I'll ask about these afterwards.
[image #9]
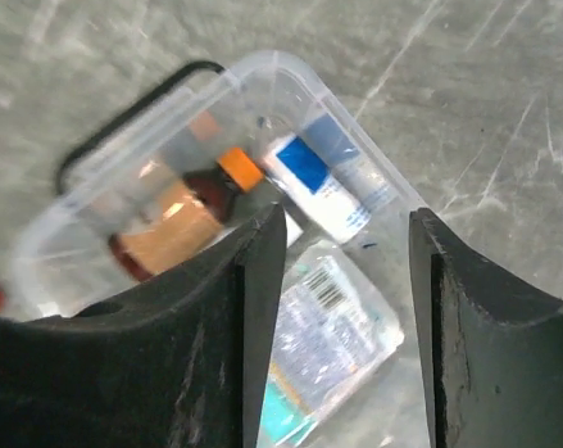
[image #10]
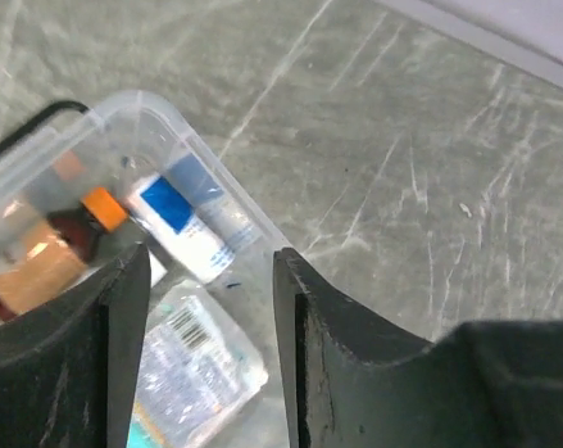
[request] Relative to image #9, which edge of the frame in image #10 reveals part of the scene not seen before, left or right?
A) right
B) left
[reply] A
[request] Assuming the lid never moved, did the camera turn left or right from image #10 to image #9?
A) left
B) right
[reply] A
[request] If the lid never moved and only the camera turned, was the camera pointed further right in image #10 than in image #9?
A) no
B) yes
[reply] B
